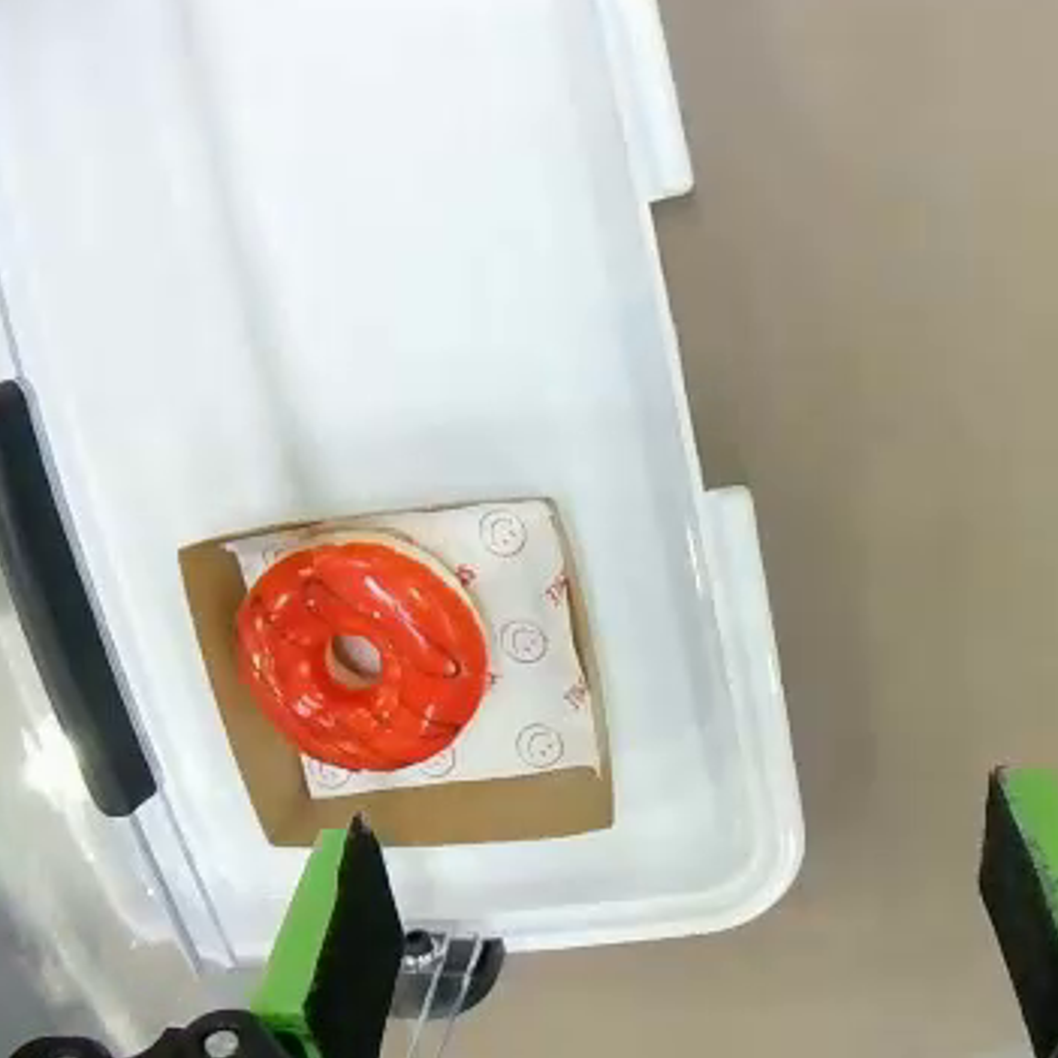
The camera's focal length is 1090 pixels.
Prompt: Can you tell whether the red donut is broader than 60 millimetres?
A) Yes B) No
Response: A

Prompt: At what distance from the camera does the cardboard box seen at (x=559, y=806) appear?
A) 209 millimetres B) 764 millimetres C) 399 millimetres
Response: C

Prompt: Please report the distance between the lens and the red donut.
A) 1005 millimetres B) 609 millimetres C) 369 millimetres
Response: C

